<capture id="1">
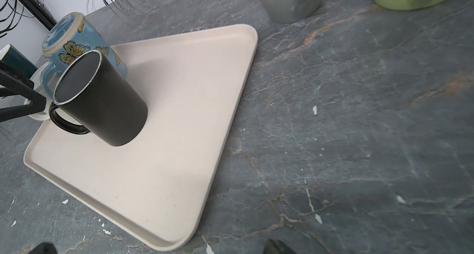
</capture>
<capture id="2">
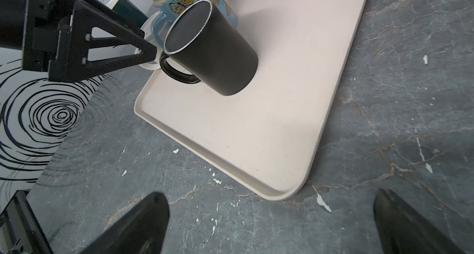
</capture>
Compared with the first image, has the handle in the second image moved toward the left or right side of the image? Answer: right
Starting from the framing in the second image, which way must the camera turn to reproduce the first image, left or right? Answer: right
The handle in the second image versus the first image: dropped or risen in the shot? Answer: risen
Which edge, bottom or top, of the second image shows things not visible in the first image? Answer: bottom
